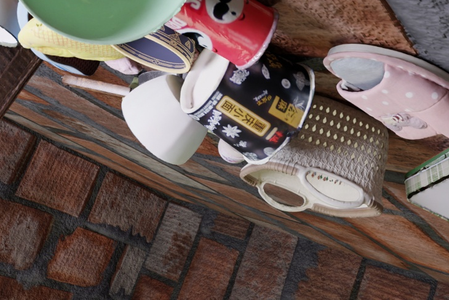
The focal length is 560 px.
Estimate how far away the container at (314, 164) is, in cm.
84.1
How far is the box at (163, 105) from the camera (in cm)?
101.7
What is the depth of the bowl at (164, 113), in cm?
72.0
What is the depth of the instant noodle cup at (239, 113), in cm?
66.6
